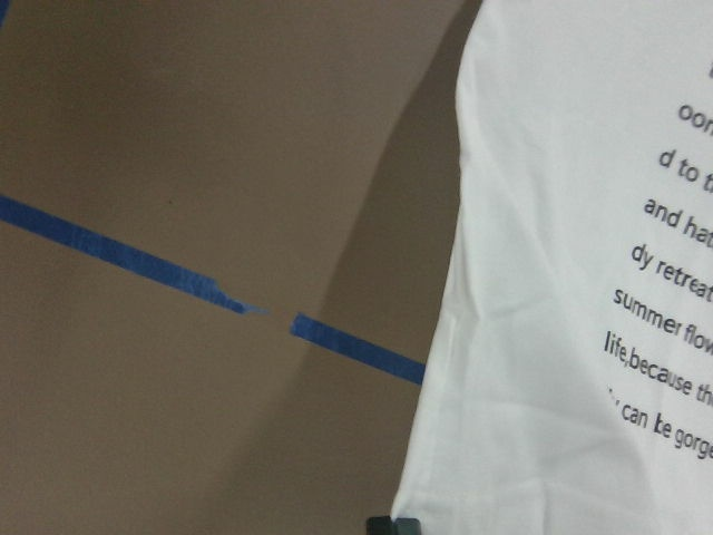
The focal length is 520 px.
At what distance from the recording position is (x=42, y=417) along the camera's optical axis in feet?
0.731

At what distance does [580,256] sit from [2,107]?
249 millimetres

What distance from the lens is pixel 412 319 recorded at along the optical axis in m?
0.237

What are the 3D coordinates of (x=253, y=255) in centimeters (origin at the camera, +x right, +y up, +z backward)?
(-4.5, 0.6, -22.5)

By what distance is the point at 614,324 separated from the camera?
0.232 m

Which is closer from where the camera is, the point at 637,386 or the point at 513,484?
the point at 513,484

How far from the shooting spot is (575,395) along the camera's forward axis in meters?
0.214

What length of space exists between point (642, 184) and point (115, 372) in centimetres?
25.0

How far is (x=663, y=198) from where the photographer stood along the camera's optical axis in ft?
0.787

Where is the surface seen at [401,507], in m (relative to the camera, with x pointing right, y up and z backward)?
(0.015, -0.082, -0.180)

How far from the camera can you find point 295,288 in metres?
0.229

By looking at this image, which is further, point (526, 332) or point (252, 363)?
point (252, 363)

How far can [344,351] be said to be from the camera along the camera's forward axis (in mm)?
234

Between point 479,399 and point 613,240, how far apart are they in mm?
98

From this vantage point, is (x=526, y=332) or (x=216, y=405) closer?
(x=526, y=332)

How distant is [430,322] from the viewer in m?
0.238

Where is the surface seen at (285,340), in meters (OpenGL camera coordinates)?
(-0.032, -0.031, -0.231)

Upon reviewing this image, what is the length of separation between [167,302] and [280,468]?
0.091 meters

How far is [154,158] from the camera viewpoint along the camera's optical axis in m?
0.216

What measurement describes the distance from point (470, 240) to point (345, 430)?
4.11 inches
